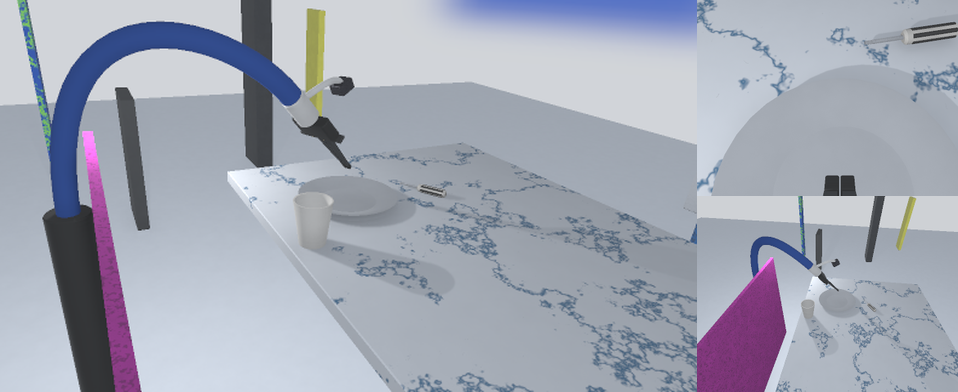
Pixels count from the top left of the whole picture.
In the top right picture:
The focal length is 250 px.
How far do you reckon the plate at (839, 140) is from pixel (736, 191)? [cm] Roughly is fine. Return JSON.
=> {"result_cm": 11}
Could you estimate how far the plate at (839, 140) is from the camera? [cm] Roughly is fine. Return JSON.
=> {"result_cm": 26}
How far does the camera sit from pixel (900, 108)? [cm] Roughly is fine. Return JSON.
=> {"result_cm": 26}
